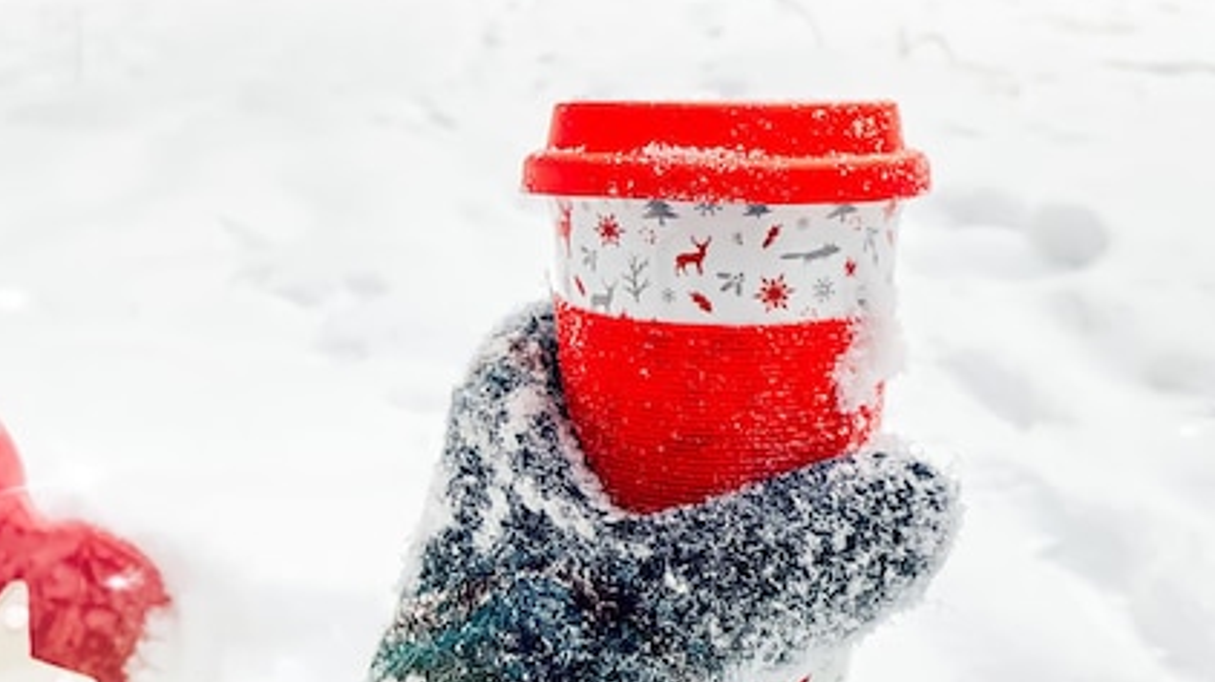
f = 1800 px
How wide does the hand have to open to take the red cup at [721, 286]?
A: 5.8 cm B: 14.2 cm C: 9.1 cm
C
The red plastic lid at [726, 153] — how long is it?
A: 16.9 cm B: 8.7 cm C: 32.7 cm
B
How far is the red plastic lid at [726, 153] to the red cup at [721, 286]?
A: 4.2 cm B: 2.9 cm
B
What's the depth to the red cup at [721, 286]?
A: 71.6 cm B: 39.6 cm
B
